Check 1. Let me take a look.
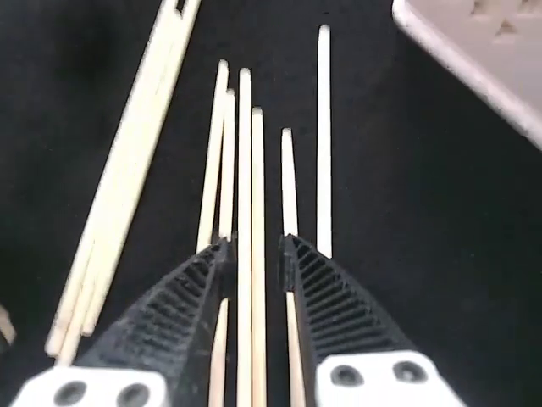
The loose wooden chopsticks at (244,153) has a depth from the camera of 0.187 metres.
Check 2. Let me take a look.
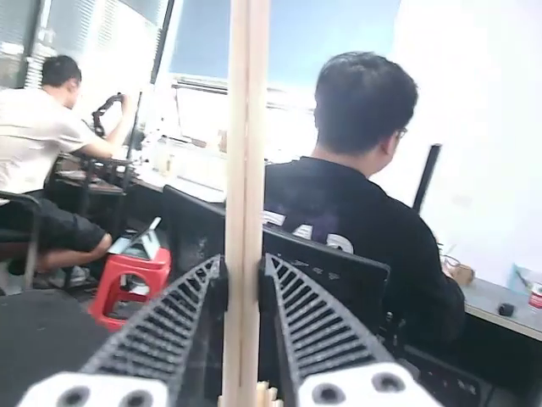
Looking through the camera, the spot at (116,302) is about 1.616 metres away.
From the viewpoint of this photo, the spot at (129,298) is 1.650 metres away.
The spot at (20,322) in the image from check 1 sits 0.167 metres from the camera.
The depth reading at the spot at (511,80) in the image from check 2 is 1.734 metres.
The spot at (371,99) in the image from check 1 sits 0.194 metres from the camera.
